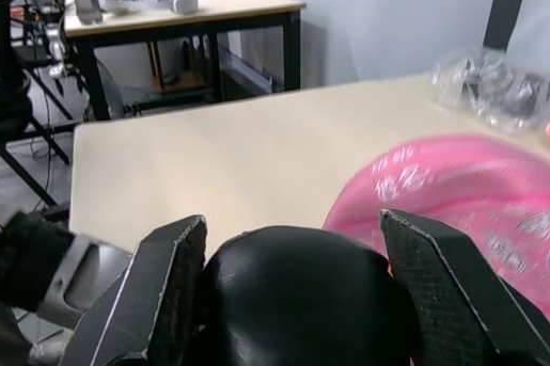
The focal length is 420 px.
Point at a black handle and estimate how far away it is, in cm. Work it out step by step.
Location: (301, 321)
Edges: (199, 321), (417, 341)
Size in the image = √((417 - 199)² + (341 - 321)²) = 219 px
True size ≈ 4.1 cm
Depth = focal length × true size / size in the image = 420 × 4.1 / 219 = 7.9 cm
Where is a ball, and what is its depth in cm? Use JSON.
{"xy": [476, 204], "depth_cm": 23.1}
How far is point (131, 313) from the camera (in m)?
0.06
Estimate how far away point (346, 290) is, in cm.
7.8
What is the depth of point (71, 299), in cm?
27.2
